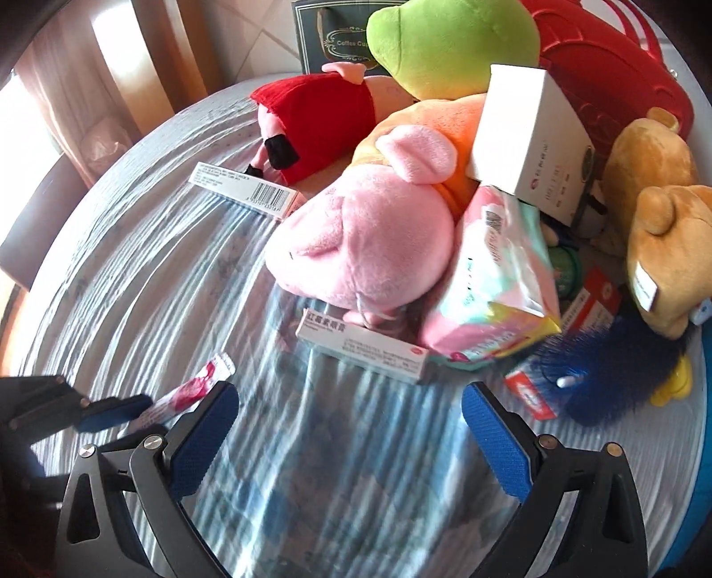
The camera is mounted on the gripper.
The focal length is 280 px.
Would a 3 centimetres slot accommodate the small white medicine box at (362, 345) widthwise? Return a boolean. True
Camera distance of the small white medicine box at (362, 345)? 14.3 centimetres.
How long is the small white medicine box at (362, 345), measured along its longest visible side? 7.1 centimetres.
